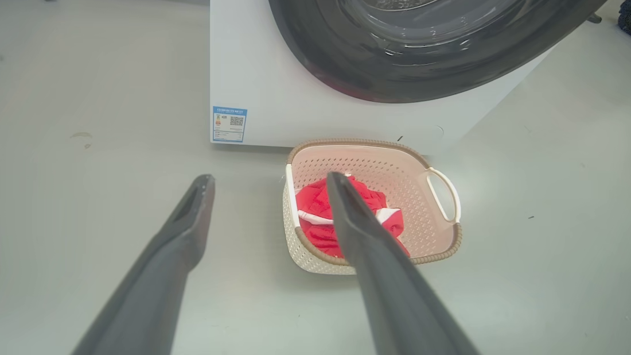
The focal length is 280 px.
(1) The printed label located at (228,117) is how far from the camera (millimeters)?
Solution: 564 mm, roughly.
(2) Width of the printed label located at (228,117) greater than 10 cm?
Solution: no
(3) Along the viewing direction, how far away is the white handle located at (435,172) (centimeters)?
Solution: The white handle located at (435,172) sits about 52.4 cm away.
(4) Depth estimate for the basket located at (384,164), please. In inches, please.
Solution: Depth: 23.2 in.
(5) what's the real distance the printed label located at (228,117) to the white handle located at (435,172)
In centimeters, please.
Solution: Around 40.9 cm, point to point.
